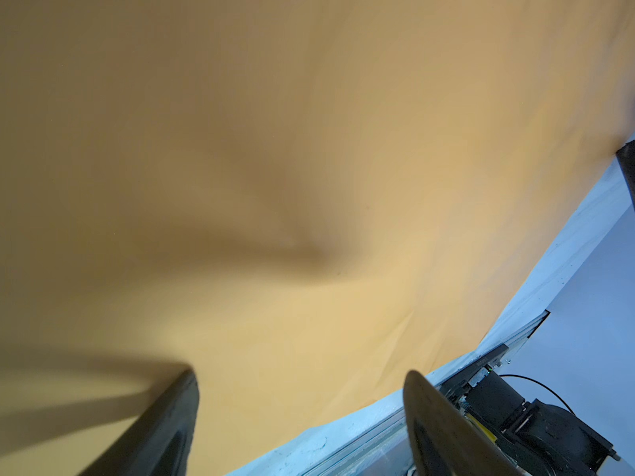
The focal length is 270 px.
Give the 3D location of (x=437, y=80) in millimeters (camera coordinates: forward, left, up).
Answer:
(79, -34, 43)

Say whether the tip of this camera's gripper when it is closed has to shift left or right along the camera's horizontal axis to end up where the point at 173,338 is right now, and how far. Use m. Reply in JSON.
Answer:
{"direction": "left", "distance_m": 0.038}

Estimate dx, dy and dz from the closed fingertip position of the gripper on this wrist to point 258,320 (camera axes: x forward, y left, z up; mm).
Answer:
(2, 16, 22)

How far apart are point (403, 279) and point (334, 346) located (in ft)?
0.15

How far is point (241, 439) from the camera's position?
13.2 centimetres

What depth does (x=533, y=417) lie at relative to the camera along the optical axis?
38.7 cm

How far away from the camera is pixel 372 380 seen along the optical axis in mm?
193

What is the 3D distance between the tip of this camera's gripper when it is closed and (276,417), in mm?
63

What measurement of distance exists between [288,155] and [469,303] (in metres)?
0.22

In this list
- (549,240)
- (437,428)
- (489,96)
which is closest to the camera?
(437,428)

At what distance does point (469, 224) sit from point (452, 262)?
2.5 cm

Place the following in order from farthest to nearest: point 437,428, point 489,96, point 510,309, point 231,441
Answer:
point 510,309, point 231,441, point 489,96, point 437,428

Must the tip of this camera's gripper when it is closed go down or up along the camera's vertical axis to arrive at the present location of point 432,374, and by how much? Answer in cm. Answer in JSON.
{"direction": "down", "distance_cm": 9.4}

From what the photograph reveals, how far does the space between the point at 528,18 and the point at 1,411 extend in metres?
0.18

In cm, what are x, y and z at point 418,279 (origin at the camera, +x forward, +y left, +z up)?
(14.4, -5.2, -2.0)

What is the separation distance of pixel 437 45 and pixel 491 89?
0.118ft

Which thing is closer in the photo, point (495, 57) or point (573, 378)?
point (495, 57)

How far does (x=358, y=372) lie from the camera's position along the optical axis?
16.9 centimetres

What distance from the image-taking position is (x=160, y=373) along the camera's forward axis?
0.08 m

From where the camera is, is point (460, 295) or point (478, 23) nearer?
point (478, 23)

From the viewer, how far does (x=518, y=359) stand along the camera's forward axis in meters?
0.68

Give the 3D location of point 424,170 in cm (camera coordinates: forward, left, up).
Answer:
(9.8, -3.8, 2.3)

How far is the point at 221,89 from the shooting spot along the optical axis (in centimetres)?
5.4

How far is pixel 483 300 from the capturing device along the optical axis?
257mm

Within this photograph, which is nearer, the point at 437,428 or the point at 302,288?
the point at 437,428

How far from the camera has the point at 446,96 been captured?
85 mm

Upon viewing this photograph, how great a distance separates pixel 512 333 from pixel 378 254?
51.6 cm
